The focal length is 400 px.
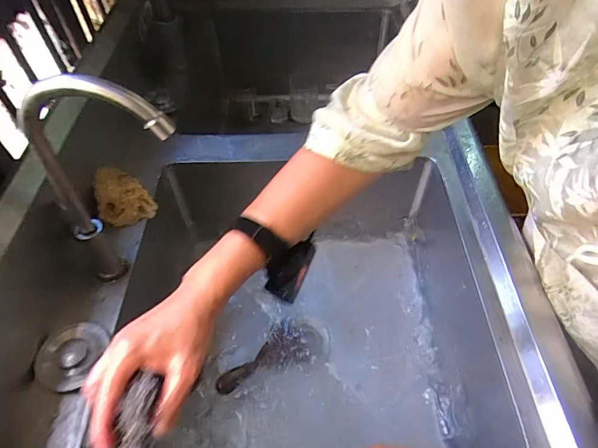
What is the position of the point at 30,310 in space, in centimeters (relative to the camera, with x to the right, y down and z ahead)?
(-34.7, 11.2, 52.1)

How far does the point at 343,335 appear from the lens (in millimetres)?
733

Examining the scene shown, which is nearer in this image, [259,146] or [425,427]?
[425,427]

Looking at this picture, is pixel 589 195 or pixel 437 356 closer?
pixel 589 195

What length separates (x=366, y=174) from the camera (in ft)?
1.40

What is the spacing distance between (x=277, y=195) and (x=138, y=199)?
13.70 inches

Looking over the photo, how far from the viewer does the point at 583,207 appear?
25.3cm

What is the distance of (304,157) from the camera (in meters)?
0.41

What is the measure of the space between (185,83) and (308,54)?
1.242 ft

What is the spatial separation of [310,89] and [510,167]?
40.90 inches

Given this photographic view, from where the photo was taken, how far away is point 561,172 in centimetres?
28.7

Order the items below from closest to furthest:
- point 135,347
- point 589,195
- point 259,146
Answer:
point 589,195 < point 135,347 < point 259,146

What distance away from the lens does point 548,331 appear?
545 millimetres

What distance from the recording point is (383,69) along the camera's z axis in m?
0.35

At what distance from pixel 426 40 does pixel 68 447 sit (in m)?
0.55

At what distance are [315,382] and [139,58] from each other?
2.839 feet

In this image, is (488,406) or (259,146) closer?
(488,406)

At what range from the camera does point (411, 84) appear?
1.034 ft

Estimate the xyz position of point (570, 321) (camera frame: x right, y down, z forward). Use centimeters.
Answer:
(35.1, 12.7, 52.2)

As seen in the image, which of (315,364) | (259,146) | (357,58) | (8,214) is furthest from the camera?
(357,58)

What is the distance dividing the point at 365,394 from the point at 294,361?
5.09 inches

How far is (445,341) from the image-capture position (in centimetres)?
69.9

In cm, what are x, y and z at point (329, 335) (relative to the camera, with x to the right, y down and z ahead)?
(5.5, 20.3, 73.7)
